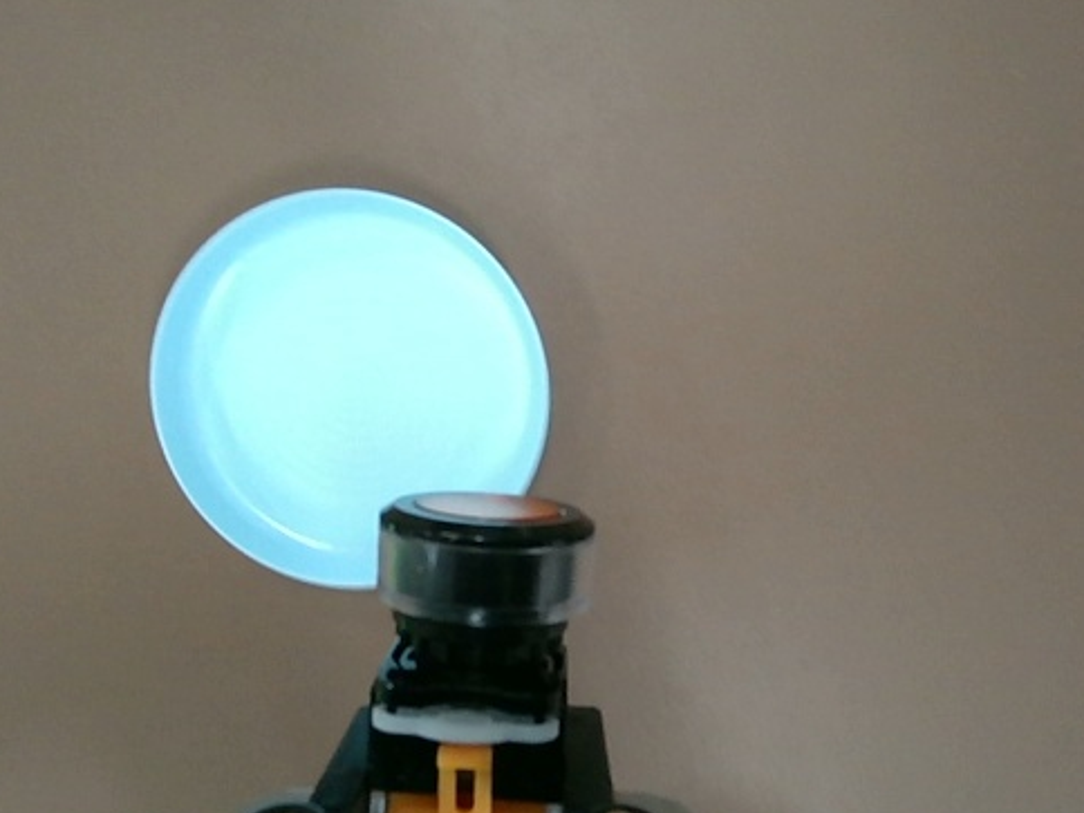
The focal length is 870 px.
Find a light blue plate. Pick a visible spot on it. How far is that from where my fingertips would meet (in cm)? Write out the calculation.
Where the fingertips would meet: pixel (474, 788), depth ≈ 16.4 cm
Light blue plate: pixel (350, 361), depth ≈ 41.6 cm
Forward = object depth - fingertip depth = 41.6 - 16.4 = 25.2 cm
Right of the fingertips ≈ -7.5 cm
Down from the fingertips ≈ -10.9 cm
Straight-line distance = √(forward² + right² + down²) = √(25.2² + (-7.5)² + (-10.9)²) = 28.5 cm
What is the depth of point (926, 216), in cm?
40.0
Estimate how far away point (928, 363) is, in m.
0.412
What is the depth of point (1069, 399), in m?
0.414
